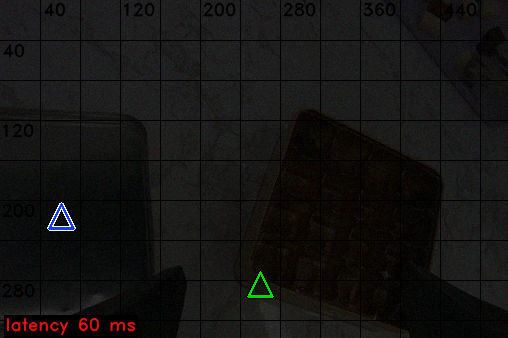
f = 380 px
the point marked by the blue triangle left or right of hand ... left
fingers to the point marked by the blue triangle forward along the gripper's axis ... 13.4 cm
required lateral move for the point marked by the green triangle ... left
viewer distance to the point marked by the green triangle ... 32.2 cm
